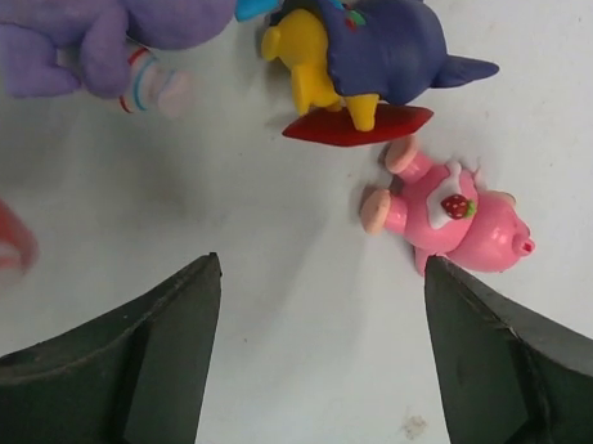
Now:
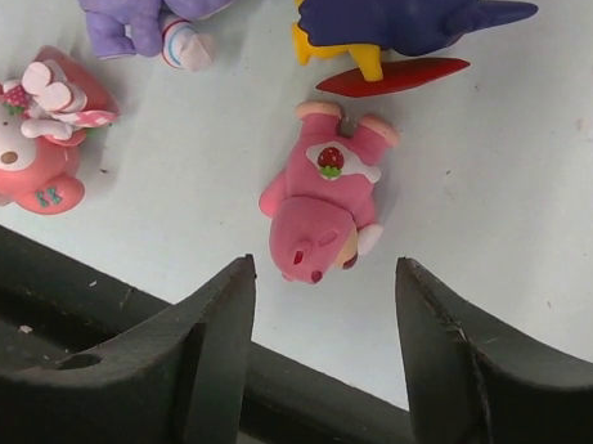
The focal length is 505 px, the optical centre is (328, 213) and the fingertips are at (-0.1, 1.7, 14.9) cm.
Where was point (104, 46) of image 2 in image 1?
[38, 80]
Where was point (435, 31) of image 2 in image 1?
[428, 84]
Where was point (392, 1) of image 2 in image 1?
[399, 52]
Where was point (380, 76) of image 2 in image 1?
[372, 126]
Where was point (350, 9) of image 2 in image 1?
[370, 57]
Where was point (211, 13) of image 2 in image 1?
[202, 45]
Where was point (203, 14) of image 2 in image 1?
[195, 46]
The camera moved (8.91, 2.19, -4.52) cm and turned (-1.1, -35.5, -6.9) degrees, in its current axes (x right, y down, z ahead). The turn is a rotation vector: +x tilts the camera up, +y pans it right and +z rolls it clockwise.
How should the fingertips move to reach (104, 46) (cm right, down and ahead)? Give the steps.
In image 1: (38, 80)
Lens distortion: small
Corrected for the turn = (38, 80) rotated by (1.1, 35.5, 6.9) degrees = (393, 74)
Parallax in x = 393 - 104 = 289 px
Pixels from centre = 393 - 328 = 65 px
Depth = (focal length × move right - pixels from centre × move ahead) / parallax = (505 × 8.91 - 65 × (-4.52)) / 289 = (4499.55 - (-293.8)) / 289 = 4793.35 / 289 = 16.6 cm
Right of the camera = (x - centre x) × depth / focal length = (104 - 328) × 16.6 / 505 = -7.4 cm
Down from the camera = (y - centre y) × depth / focal length = (46 - 213) × 16.6 / 505 = -5.5 cm
From the fingertips = (right, down, depth) - fingertips = (-7.4, -5.5, 16.6) - (-0.1, 1.7, 14.9) = (-7.3, -7.2, 1.7) cm
Would the fingertips close on that exact spot? no
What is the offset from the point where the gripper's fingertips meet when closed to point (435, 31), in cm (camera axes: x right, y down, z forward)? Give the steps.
In image 1: (428, 84)
Lens distortion: small
Corrected for the turn = (428, 84) rotated by (1.1, 35.5, 6.9) degrees = (893, 57)
Parallax in x = 893 - 435 = 458 px
Pixels from centre = 893 - 328 = 565 px
Depth = (focal length × move right - pixels from centre × move ahead) / parallax = (505 × 8.91 - 565 × (-4.52)) / 458 = (4499.55 - (-2553.8)) / 458 = 7053.35 / 458 = 15.4 cm
Right of the camera = (x - centre x) × depth / focal length = (435 - 328) × 15.4 / 505 = 3.3 cm
Down from the camera = (y - centre y) × depth / focal length = (31 - 213) × 15.4 / 505 = -5.6 cm
From the fingertips = (right, down, depth) - fingertips = (3.3, -5.6, 15.4) - (-0.1, 1.7, 14.9) = (3.4, -7.3, 0.5) cm
Would the fingertips close on that exact spot? no
